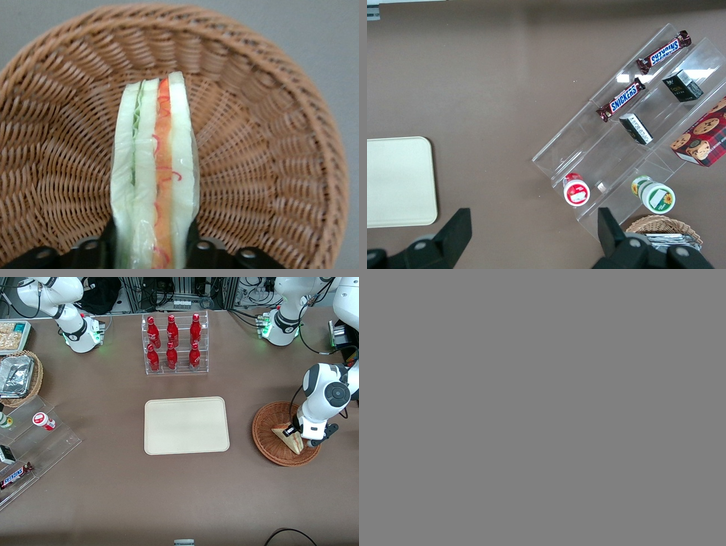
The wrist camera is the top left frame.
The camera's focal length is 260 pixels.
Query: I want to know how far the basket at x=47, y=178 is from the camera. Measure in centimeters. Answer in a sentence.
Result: The distance from the camera to the basket at x=47, y=178 is 23.4 centimeters.
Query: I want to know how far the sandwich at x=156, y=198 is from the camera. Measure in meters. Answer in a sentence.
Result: The sandwich at x=156, y=198 is at a depth of 0.139 meters.
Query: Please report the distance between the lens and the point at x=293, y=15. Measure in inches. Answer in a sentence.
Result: Seen from the camera, the point at x=293, y=15 lies at a depth of 9.0 inches.
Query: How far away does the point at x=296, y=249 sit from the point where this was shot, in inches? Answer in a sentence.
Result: Seen from the camera, the point at x=296, y=249 lies at a depth of 8.3 inches.
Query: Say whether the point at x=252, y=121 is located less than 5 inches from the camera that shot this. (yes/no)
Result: No
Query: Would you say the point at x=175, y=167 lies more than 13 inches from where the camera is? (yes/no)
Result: No
